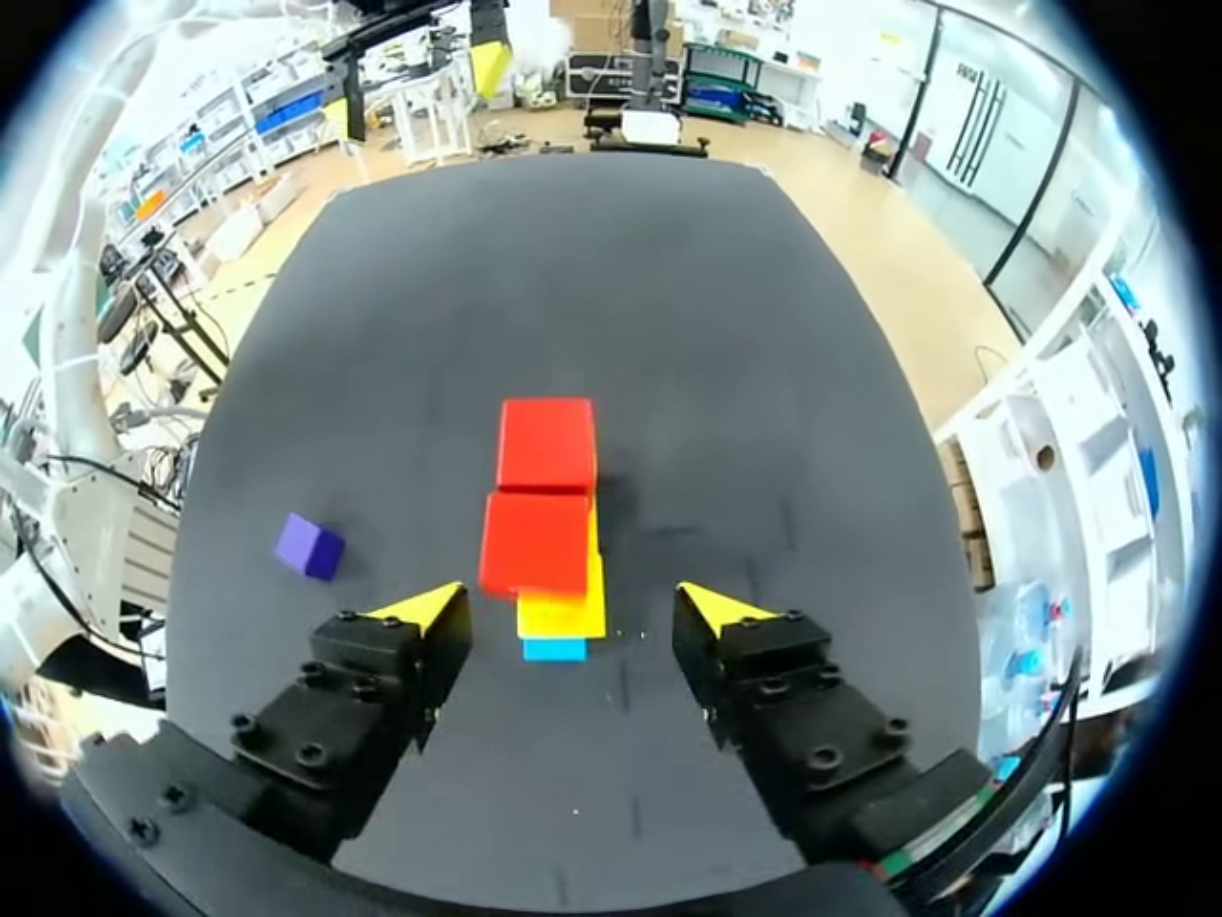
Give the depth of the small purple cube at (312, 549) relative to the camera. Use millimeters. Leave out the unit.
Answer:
191
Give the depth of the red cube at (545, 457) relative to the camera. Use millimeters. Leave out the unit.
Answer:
122
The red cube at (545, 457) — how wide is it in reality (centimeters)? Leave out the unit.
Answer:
2.9
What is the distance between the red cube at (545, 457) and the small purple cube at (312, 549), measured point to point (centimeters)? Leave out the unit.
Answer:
17.2
